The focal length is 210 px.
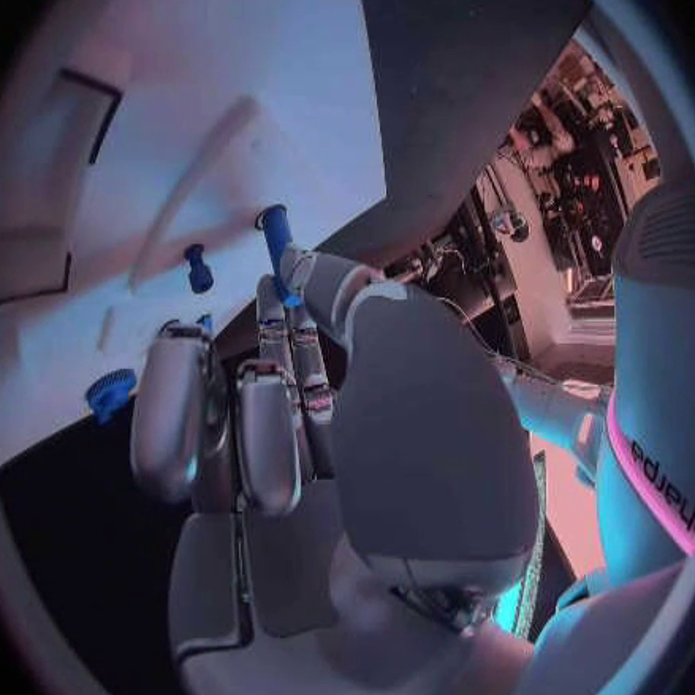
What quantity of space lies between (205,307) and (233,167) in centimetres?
13.1

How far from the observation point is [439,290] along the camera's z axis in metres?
1.32

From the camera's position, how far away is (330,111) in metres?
0.08

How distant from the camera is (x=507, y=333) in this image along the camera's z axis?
0.51 m

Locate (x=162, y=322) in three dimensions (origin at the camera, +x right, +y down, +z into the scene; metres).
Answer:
(-0.150, -0.017, 0.135)

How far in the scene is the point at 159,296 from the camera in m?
0.11

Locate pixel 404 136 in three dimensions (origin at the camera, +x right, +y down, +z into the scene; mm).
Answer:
(41, -123, 124)

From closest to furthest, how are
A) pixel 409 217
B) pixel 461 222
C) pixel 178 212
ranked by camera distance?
pixel 178 212 → pixel 409 217 → pixel 461 222

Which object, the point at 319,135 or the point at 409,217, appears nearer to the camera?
the point at 319,135

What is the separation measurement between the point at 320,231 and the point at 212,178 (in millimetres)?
127

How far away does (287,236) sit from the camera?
11.7cm

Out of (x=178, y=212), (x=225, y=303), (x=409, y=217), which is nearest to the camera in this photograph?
(x=178, y=212)

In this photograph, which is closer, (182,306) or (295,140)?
(295,140)

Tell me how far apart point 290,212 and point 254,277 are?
78 millimetres

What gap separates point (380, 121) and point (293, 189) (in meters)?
0.06

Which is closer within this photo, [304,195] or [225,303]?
[304,195]

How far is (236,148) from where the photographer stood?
0.226ft

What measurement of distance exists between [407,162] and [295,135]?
0.12m

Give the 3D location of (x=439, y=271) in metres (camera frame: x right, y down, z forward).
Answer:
(0.604, -0.404, 1.304)

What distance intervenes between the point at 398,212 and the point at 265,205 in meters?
0.21

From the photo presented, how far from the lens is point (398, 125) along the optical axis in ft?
0.36

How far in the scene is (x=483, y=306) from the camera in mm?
1212

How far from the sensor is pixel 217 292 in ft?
0.54
